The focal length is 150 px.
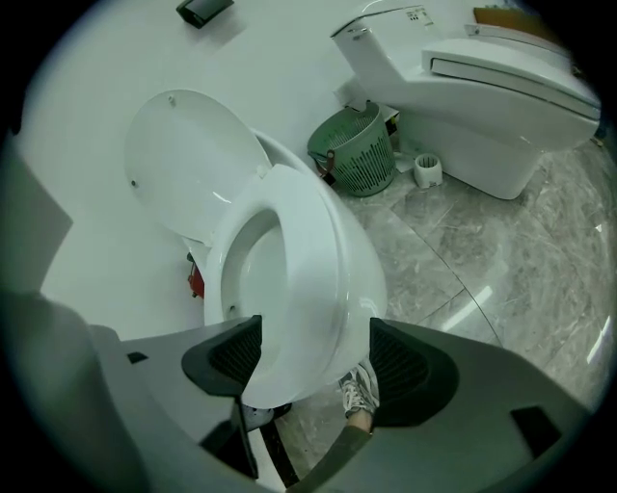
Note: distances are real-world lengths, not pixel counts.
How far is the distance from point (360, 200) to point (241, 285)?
629mm

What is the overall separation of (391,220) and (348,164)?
0.285 meters

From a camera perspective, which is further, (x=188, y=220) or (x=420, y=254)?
(x=420, y=254)

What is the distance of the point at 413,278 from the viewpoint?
0.427 meters

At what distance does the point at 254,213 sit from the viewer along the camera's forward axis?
0.310m

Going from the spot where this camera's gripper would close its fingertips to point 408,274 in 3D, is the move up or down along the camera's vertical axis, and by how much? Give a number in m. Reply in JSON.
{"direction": "down", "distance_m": 0.043}

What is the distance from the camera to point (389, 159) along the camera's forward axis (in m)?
0.516

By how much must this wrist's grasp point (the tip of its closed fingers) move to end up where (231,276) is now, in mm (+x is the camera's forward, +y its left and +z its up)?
(250, 203, -27)

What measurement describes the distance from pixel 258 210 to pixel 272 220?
65 mm

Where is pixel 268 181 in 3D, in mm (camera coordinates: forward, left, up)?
(288, 90, 140)

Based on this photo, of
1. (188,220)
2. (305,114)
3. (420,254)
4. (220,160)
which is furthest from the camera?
(305,114)

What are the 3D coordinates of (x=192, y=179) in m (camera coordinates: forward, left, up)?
(0.300, 0.310, 0.177)

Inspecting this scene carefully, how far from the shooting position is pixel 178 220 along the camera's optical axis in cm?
34.1

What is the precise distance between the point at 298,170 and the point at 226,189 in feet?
0.718

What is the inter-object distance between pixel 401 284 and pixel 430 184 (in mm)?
422

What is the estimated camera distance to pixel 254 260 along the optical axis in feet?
1.342

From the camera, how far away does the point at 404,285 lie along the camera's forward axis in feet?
1.433

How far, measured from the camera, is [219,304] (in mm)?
305

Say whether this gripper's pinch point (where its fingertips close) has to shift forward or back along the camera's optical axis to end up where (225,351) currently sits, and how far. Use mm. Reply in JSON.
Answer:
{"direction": "back", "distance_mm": 56}

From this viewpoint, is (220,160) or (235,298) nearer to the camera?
(220,160)

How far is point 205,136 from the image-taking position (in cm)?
24.7

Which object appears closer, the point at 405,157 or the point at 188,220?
the point at 188,220

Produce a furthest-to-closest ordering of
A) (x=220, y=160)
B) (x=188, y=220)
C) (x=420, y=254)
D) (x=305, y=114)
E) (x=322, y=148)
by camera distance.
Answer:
(x=322, y=148) > (x=305, y=114) > (x=420, y=254) > (x=188, y=220) > (x=220, y=160)

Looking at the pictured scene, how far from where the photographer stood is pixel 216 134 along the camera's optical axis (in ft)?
0.817

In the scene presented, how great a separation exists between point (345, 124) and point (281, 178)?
0.641 meters

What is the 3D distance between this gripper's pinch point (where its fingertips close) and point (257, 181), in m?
0.317

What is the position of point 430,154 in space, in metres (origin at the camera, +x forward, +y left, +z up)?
(0.422, -0.476, 0.368)
